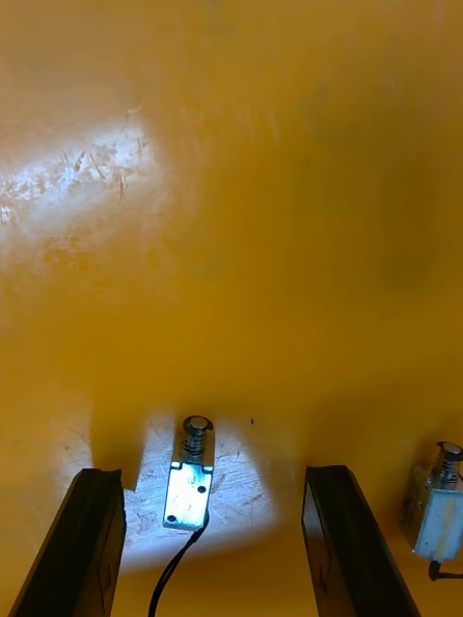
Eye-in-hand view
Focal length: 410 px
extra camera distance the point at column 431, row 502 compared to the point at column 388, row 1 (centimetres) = 2.8
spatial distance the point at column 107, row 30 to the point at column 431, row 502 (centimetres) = 12.6
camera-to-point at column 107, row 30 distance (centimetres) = 7.4
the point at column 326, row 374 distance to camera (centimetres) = 9.9
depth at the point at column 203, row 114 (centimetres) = 7.9
